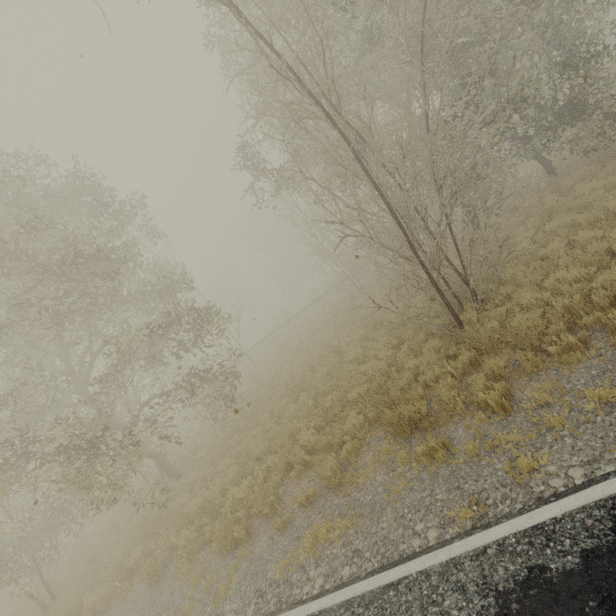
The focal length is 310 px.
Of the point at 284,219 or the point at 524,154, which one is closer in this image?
the point at 524,154

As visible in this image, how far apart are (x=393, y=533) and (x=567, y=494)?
2441 mm

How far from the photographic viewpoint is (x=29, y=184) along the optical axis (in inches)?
457

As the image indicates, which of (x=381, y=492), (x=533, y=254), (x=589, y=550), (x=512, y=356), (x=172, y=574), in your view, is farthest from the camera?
(x=533, y=254)

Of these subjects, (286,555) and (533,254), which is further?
(533,254)

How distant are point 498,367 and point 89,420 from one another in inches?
471

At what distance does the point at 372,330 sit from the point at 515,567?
10531 mm

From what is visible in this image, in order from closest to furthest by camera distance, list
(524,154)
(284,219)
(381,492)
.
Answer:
(381,492) < (524,154) < (284,219)

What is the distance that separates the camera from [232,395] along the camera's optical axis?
45.5 feet

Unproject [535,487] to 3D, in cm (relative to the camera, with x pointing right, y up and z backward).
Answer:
(292, -231, -396)

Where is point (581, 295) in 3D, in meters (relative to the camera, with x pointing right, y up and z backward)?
(5.57, 0.24, -6.27)

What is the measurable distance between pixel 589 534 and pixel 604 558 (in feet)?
0.79

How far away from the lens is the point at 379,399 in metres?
7.27

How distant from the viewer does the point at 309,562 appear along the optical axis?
209 inches

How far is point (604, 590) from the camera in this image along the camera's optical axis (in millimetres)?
2697

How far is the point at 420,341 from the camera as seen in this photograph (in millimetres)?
9461

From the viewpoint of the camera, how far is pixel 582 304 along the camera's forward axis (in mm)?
6180

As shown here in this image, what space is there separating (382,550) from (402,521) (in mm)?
513

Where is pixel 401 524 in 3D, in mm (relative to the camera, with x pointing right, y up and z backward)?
(1456, -3352, -4777)

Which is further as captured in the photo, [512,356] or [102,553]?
[102,553]

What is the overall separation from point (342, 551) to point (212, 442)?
37.1ft

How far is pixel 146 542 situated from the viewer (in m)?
10.5
